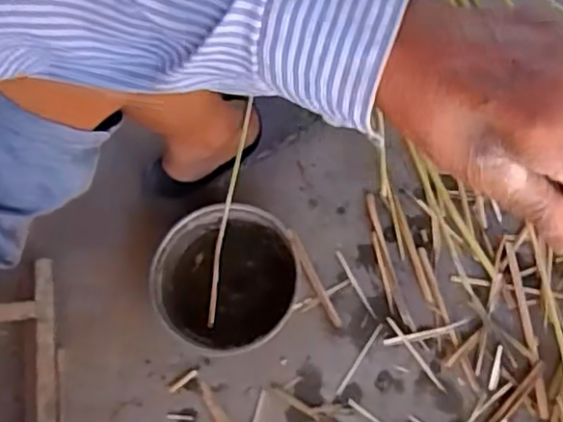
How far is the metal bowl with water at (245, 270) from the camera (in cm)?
74.7
